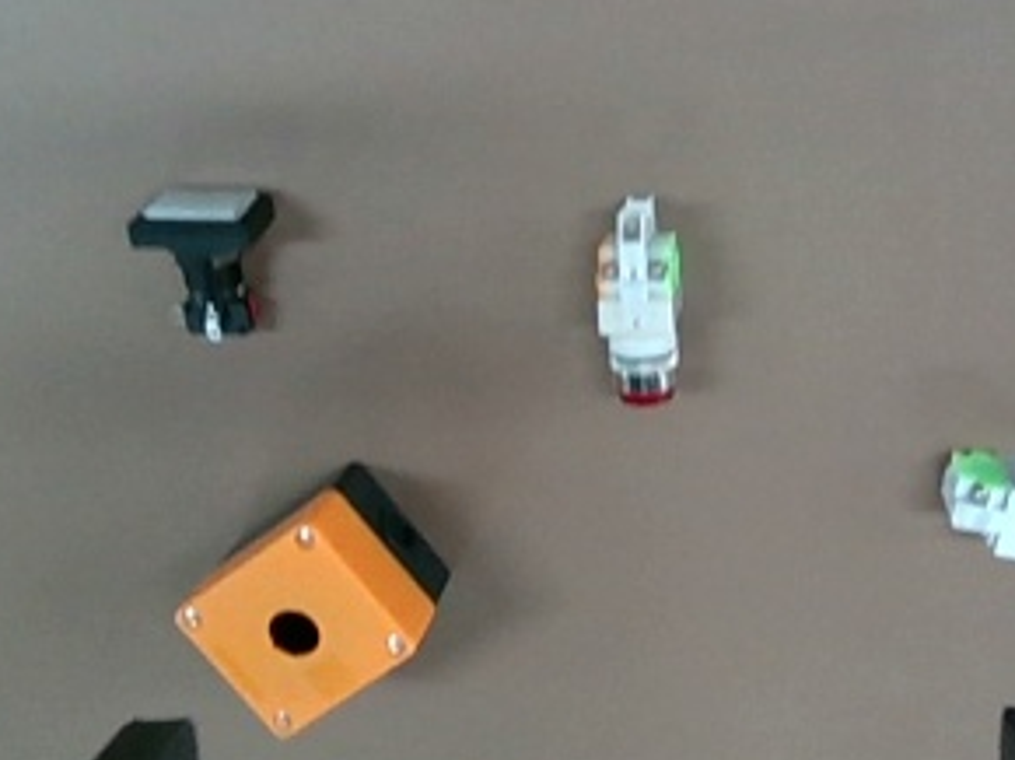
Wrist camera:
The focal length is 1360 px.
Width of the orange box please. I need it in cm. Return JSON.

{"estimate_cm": 9.7}

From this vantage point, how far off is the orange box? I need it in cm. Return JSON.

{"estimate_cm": 54.5}

